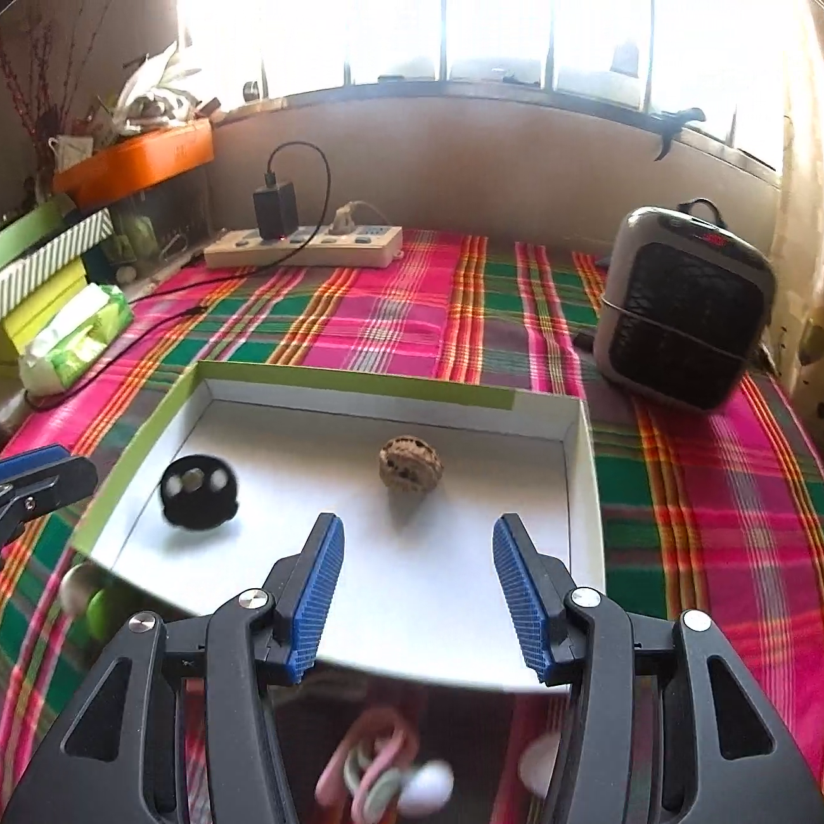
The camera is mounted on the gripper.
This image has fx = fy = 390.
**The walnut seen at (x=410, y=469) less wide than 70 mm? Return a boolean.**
True

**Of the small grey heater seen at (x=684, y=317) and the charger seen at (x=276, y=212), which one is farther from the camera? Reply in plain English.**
The farther one is the charger.

